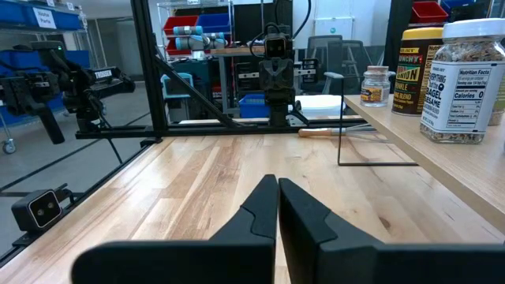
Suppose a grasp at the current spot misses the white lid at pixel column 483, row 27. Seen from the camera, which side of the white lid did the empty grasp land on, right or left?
left
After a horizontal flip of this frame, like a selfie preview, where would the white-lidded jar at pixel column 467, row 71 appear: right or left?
left
